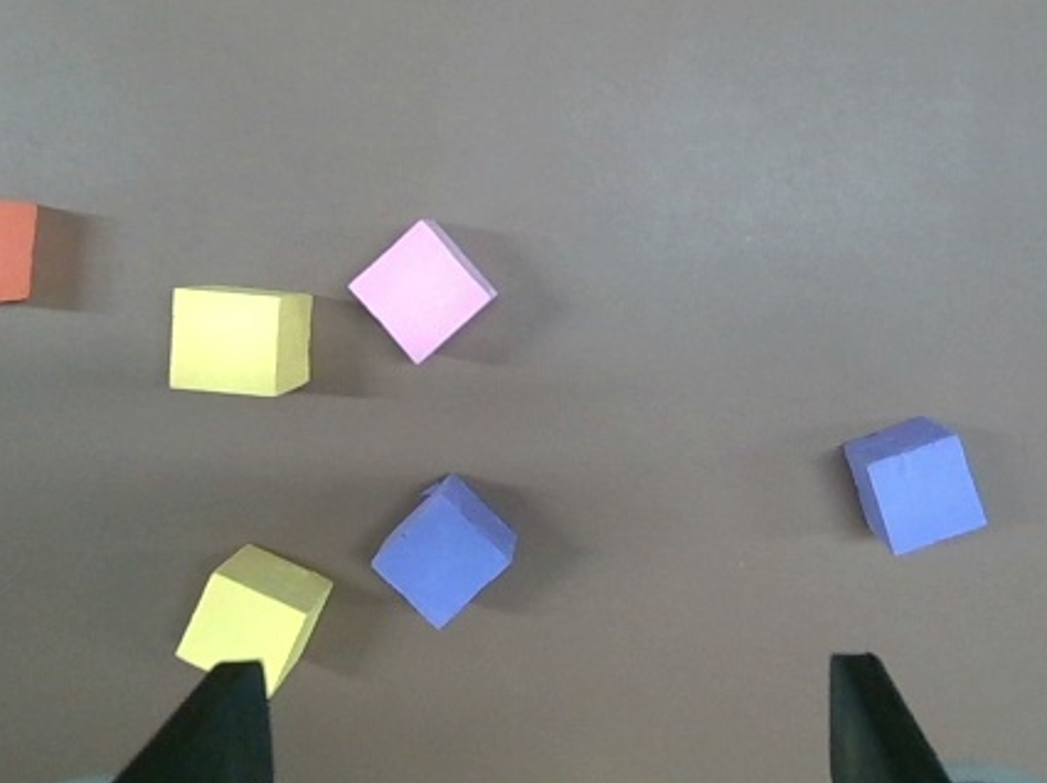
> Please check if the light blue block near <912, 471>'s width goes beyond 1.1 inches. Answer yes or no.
Yes.
